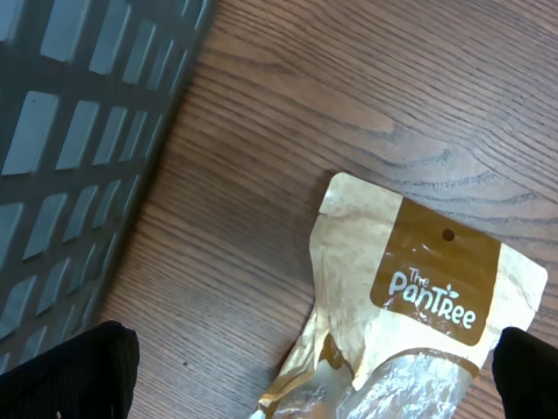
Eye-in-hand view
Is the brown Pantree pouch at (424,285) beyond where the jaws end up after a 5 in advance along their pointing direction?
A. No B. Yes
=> A.
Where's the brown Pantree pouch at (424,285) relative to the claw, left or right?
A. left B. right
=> B.
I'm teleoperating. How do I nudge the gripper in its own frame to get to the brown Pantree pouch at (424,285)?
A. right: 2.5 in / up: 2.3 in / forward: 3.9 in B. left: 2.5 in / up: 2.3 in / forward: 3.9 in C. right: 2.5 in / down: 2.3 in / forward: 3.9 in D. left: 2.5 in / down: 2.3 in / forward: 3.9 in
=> C.
